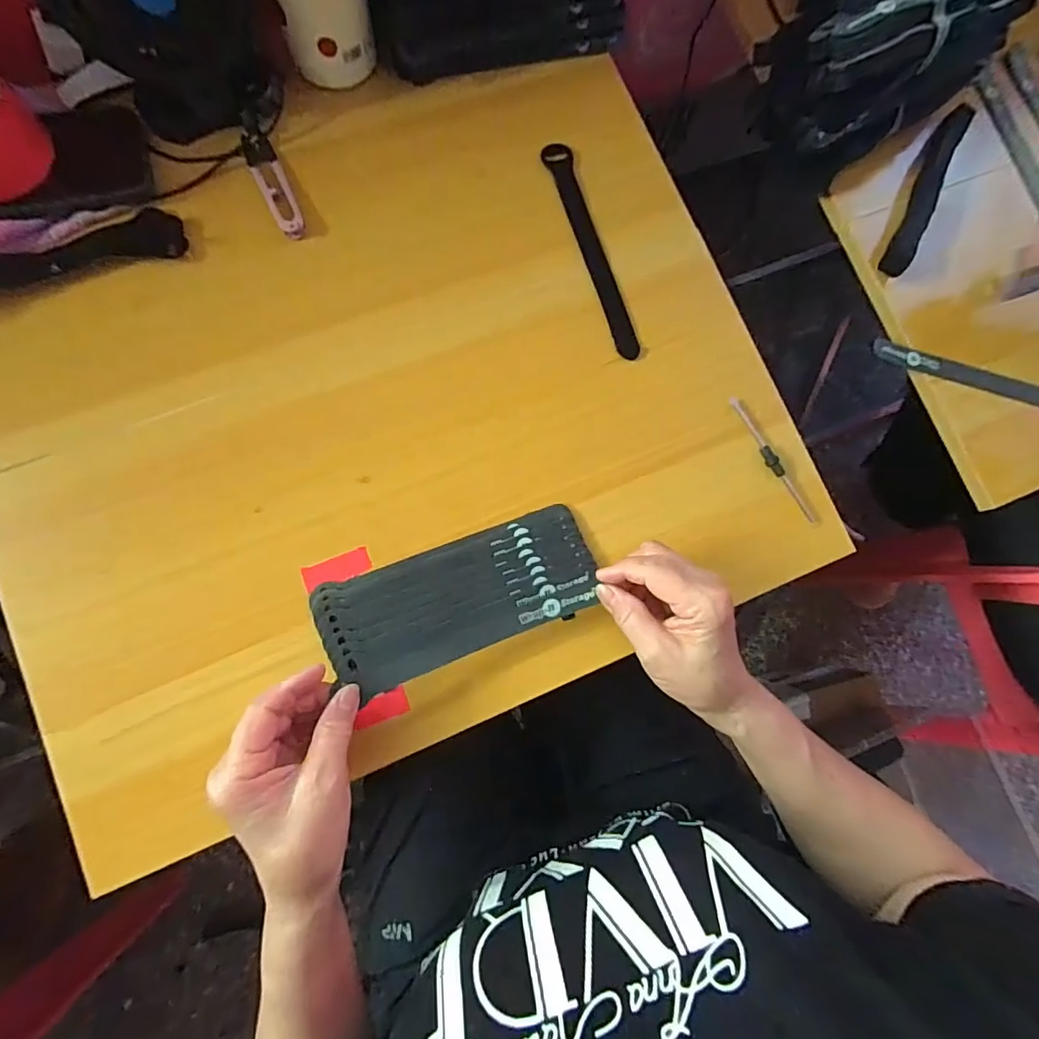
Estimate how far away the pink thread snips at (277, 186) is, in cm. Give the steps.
Edge pixels: (249, 133), (299, 238)
Physical span ≈ 9.2 cm
Span in pixels = √((299 − 249)² + (238 − 133)²) = 116 px
Focal length ≈ 520 px
Depth = focal length × physical span / span in pixels = 520 × 9.2 / 116 = 41.2 cm
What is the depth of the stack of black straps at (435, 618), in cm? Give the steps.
Edge pixels: (325, 651), (595, 559)
Physical span ≈ 20.6 cm
Span in pixels = √((595 − 325)² + (651 − 559)²) = 285 px
Depth = focal length × physical span / span in pixels = 520 × 20.6 / 285 = 37.6 cm
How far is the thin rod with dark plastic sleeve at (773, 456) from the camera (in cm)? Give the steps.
Edge pixels: (731, 399), (813, 523)
Physical span ≈ 11.7 cm
Span in pixels = √((813 − 731)² + (523 − 399)²) = 149 px
Depth = focal length × physical span / span in pixels = 520 × 11.7 / 149 = 40.8 cm
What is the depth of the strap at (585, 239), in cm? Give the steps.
Edge pixels: (551, 143), (637, 359)
Physical span ≈ 19.0 cm
Span in pixels = √((637 − 551)² + (359 − 143)²) = 232 px
Depth = focal length × physical span / span in pixels = 520 × 19.0 / 232 = 42.6 cm
